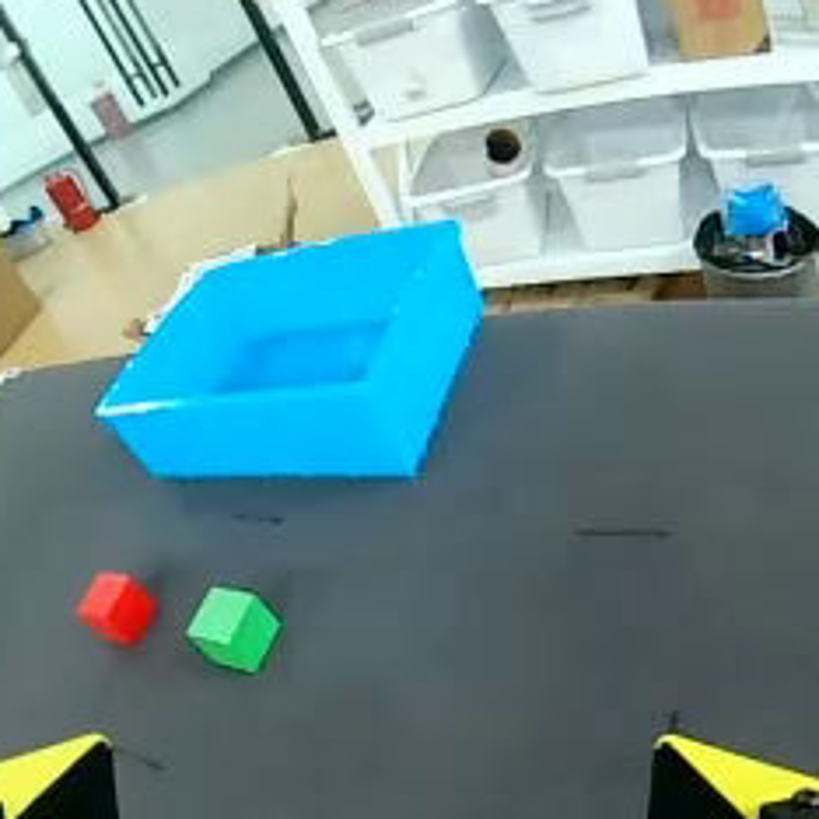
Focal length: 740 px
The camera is 27.4 cm above the table.
